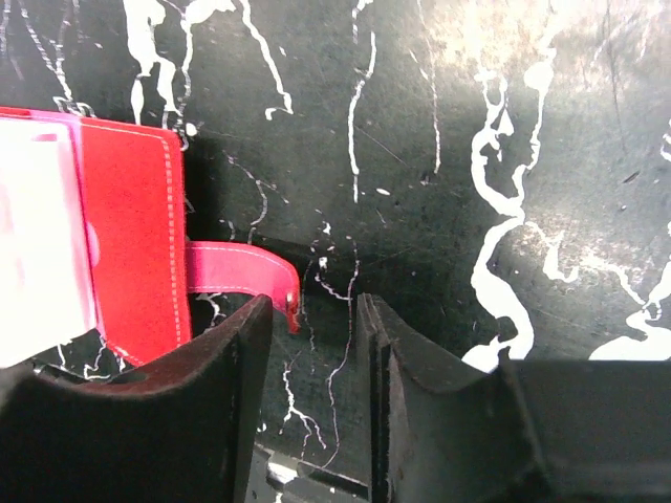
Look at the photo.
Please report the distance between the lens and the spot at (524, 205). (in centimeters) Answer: 12.9 cm.
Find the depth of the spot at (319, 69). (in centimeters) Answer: 13.7 cm.
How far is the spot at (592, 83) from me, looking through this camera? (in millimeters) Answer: 114 mm.
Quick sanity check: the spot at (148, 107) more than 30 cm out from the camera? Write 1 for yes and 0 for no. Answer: 0
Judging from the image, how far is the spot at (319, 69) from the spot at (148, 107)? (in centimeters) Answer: 7.4 cm.
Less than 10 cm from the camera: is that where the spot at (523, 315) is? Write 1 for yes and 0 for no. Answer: 0
